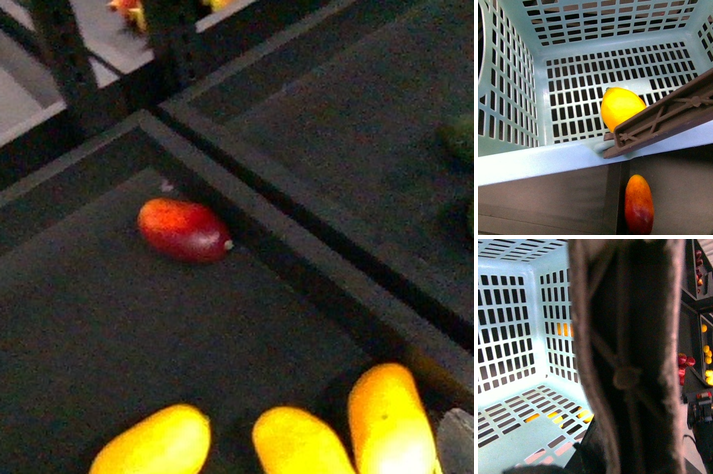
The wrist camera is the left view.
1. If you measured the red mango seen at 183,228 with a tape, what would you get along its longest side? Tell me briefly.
4.4in end to end.
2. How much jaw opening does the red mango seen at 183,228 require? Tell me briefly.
Just about 2.6in.
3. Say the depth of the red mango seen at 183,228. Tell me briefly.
Close to 25.0in.
